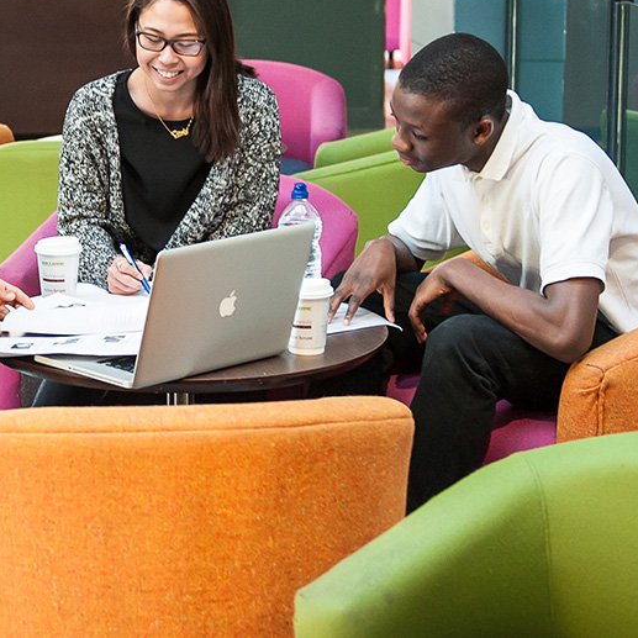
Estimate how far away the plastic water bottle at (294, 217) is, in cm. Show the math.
Edges: (296, 181), (319, 278)
Actual size ≈ 21.5 cm
Size in the image = sqrt((319 - 296)^2 + (278 - 181)^2) = 100 px
Focal length ≈ 1630 px
Depth = focal length * actual size / size in the image = 1630 * 21.5 / 100 = 350.4 cm
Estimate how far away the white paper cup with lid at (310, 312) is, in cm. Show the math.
Edges: (322, 278), (304, 356)
Actual size ≈ 13.6 cm
Size in the image = sqrt((322 - 304)^2 + (356 - 278)^2) = 80 px
Depth = focal length * actual size / size in the image = 1630 * 13.6 / 80 = 277.1 cm
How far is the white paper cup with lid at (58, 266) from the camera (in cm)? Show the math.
Edges: (58, 235), (58, 293)
Actual size ≈ 10.9 cm
Size in the image = 293 - 235 = 58 px
Depth = focal length * actual size / size in the image = 1630 * 10.9 / 58 = 306.3 cm
